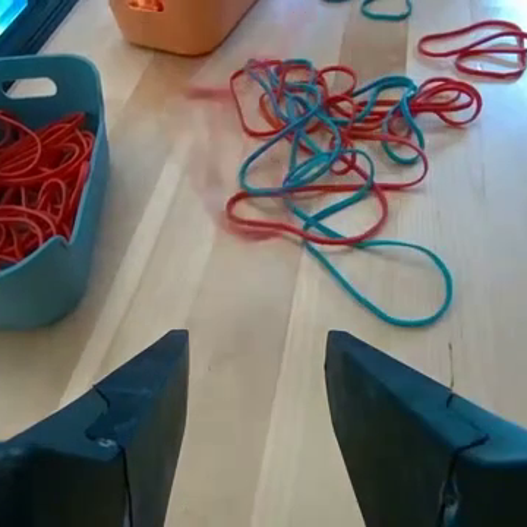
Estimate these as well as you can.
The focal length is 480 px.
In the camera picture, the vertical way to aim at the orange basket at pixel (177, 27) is up.
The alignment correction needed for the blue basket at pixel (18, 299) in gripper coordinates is 97 mm left and 27 mm down.
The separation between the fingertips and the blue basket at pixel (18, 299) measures 136 mm.
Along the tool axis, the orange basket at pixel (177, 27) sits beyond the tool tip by 282 mm.
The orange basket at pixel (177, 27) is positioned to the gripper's left.
